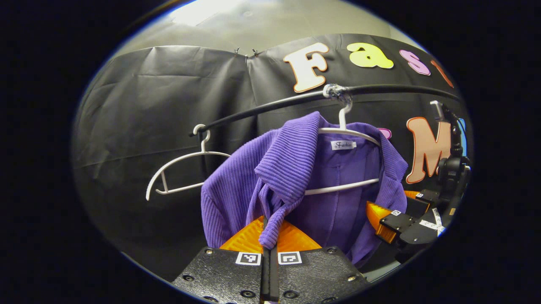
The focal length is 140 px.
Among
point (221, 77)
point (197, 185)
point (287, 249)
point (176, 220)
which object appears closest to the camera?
point (287, 249)

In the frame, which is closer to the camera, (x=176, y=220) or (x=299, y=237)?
(x=299, y=237)

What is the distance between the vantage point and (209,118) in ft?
1.674

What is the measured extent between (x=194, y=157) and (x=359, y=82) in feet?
2.481

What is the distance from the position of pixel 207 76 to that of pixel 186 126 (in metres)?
0.322

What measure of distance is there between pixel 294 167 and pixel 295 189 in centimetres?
1.9

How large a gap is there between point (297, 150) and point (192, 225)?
1.829 feet

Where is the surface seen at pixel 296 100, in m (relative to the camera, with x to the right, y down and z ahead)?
(0.047, -0.108, 0.216)

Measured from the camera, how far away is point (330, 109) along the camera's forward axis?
516 millimetres

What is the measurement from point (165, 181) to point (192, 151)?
0.234 meters

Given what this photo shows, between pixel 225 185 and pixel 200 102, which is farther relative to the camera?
pixel 200 102

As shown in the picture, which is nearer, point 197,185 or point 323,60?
point 197,185

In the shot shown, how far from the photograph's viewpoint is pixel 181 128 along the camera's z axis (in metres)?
0.419

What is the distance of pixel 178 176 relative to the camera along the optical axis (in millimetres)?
399

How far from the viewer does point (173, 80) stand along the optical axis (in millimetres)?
380

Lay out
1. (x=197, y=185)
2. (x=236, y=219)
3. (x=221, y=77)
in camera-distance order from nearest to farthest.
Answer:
(x=236, y=219), (x=197, y=185), (x=221, y=77)

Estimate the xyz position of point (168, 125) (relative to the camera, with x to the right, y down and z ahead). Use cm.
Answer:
(-36.9, -12.2, 37.9)

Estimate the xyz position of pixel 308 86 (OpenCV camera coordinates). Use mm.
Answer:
(184, -367, 544)

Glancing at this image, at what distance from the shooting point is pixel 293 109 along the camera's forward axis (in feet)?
2.002

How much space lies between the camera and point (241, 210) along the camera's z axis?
131mm

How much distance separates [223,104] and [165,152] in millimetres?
358

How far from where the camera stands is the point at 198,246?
1.325ft

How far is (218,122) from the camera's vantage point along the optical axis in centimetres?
30.4
